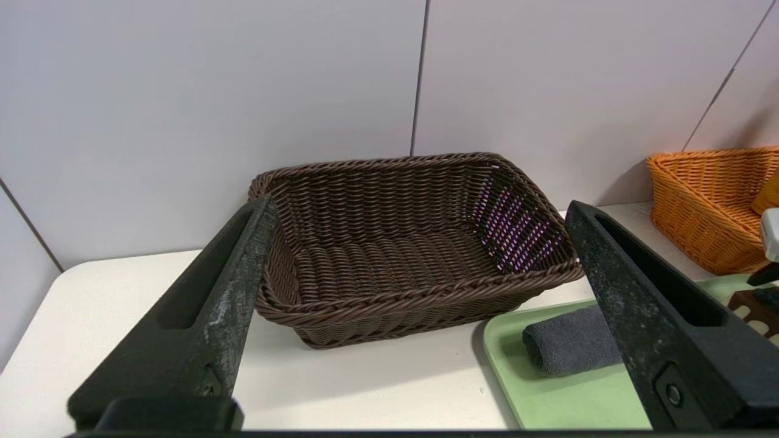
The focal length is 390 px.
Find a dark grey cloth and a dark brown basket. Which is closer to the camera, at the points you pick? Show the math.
Dark grey cloth: at (569, 341), depth ≈ 34.0 cm
Dark brown basket: at (423, 242), depth ≈ 48.5 cm
Comparison: 34.0 < 48.5
Closer: dark grey cloth
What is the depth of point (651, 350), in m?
0.08
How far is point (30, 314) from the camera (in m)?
0.39
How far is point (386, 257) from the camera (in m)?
0.46
